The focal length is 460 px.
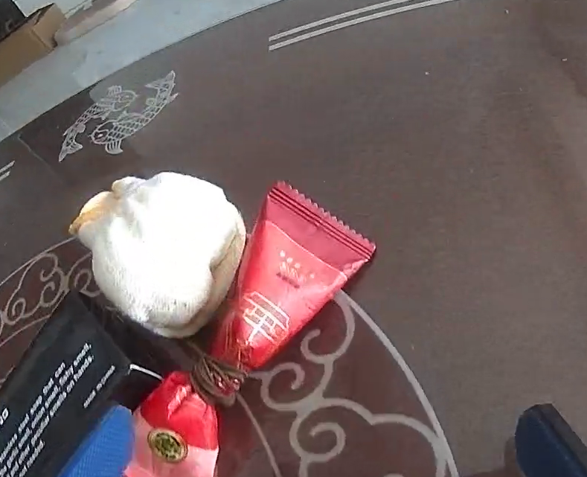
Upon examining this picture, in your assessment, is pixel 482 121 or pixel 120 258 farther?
pixel 482 121

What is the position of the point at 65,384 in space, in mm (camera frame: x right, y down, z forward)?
(-86, 52, 150)

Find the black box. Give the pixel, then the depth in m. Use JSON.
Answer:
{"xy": [46, 403], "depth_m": 0.149}

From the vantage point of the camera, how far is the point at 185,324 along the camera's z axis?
6.62 inches

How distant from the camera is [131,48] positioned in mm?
1799

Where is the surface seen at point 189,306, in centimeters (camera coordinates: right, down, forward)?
(-3.8, 2.5, 16.4)

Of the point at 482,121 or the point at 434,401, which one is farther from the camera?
the point at 482,121

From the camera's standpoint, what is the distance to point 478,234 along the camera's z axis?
0.532 feet

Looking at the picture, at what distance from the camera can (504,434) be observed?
12.1 centimetres

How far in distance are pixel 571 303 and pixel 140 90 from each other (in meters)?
0.316

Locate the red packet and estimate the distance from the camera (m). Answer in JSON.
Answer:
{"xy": [292, 284], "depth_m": 0.158}

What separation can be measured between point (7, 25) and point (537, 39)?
336.8 cm

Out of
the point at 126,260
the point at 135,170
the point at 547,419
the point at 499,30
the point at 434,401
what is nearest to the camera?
the point at 547,419

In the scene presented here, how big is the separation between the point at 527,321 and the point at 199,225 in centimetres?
12.3

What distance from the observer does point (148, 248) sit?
16.2 centimetres

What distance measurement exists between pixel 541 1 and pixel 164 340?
0.938 ft

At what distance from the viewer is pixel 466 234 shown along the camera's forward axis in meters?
0.164

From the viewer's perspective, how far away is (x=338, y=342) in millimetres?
159

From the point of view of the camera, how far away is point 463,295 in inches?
5.97
